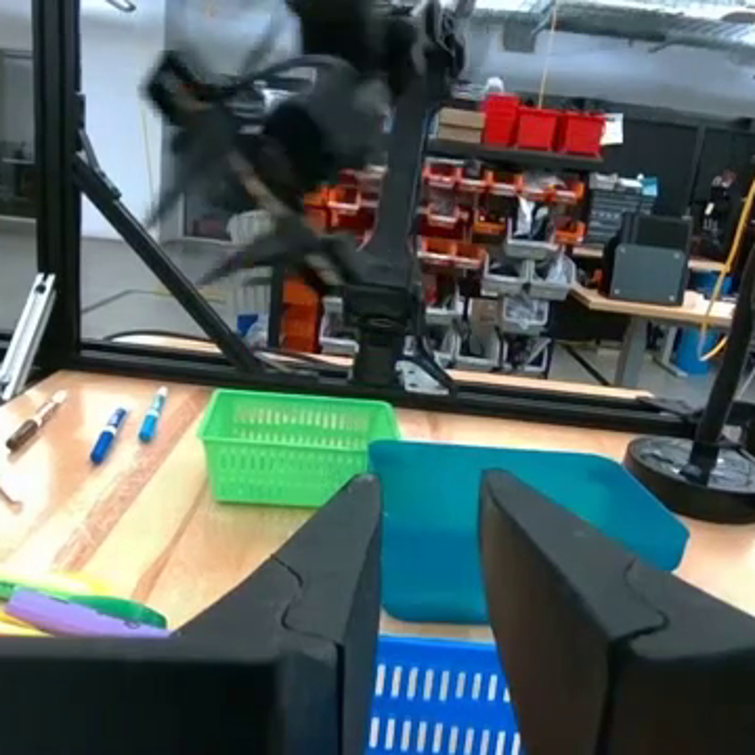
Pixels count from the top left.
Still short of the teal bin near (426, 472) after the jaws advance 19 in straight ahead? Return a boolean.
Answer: false
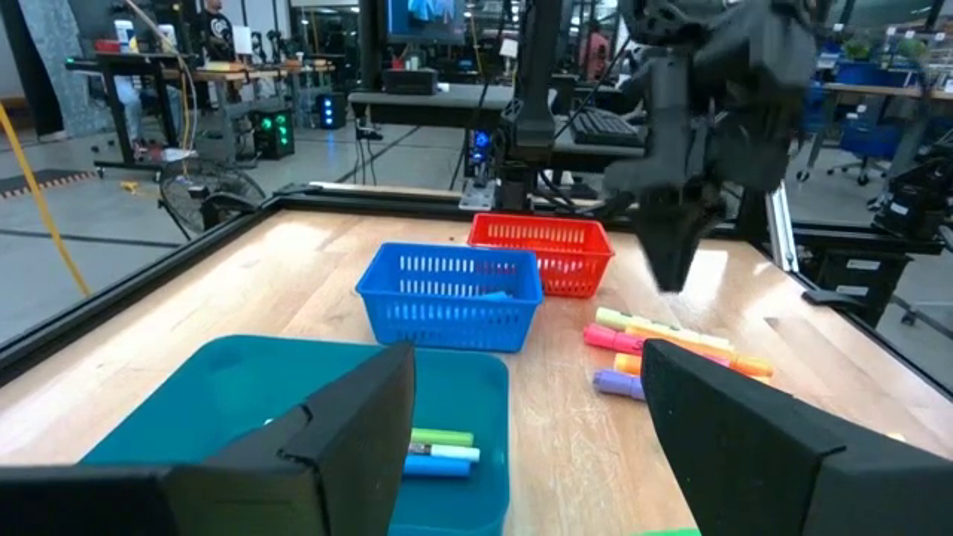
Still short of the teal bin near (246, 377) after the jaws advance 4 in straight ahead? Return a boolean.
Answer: true
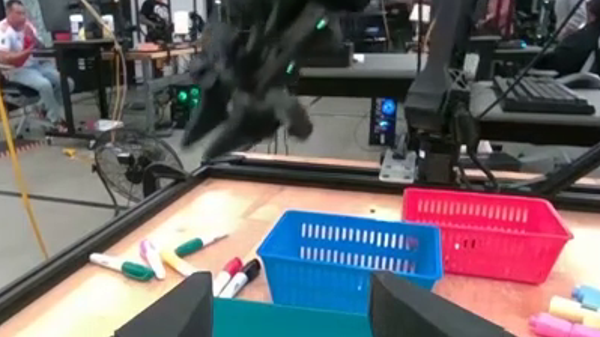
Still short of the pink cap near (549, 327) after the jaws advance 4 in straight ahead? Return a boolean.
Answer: true
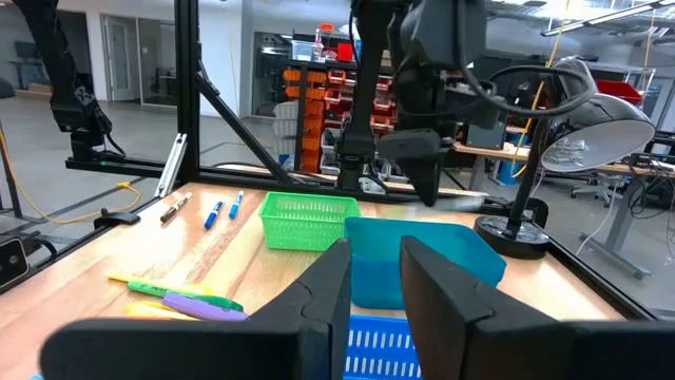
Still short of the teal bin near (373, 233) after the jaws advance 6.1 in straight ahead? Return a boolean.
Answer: true
